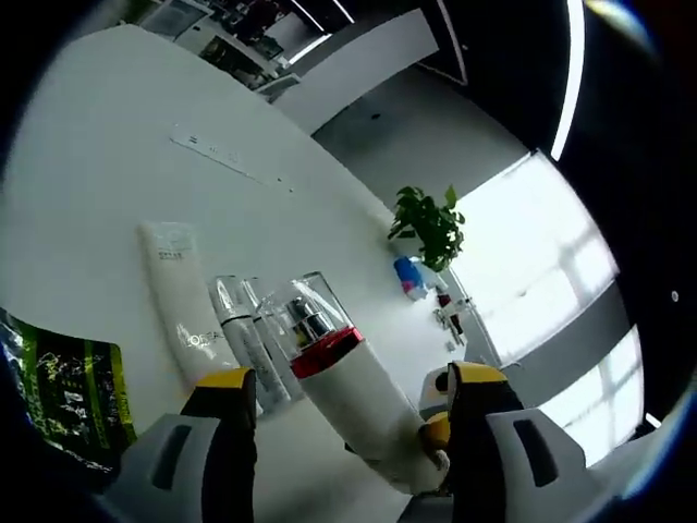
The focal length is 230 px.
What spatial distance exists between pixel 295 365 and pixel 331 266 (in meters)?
0.324

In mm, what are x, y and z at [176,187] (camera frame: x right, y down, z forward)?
(-206, -86, 203)

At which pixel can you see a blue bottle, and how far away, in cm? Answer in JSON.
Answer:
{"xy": [410, 272], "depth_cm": 78.0}

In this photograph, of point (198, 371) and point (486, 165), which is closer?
point (198, 371)

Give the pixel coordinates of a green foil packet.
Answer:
[60,387]

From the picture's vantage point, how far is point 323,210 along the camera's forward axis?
55.5 cm

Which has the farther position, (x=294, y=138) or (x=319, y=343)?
(x=294, y=138)

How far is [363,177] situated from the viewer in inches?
114.17

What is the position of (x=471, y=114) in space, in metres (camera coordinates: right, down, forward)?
(1.570, -1.943, 2.318)

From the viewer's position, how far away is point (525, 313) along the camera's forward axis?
1823mm

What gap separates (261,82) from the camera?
85.21 inches

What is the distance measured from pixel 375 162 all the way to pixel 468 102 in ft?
5.478

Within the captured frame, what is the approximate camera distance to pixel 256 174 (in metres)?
0.374

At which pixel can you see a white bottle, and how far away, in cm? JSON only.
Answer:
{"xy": [359, 404], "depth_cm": 9.7}

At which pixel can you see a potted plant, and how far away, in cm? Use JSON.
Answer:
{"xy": [427, 220], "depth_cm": 88.2}

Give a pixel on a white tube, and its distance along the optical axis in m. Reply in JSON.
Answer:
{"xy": [180, 300], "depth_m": 0.139}

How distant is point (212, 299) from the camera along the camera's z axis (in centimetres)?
16.3

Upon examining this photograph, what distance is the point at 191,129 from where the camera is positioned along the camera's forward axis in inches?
10.45

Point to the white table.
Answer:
[99, 165]

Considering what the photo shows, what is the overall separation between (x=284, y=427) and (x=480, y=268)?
243.7cm

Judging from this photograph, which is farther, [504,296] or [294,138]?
[504,296]

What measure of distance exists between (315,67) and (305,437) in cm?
295.1

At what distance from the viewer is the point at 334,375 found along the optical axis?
0.099m
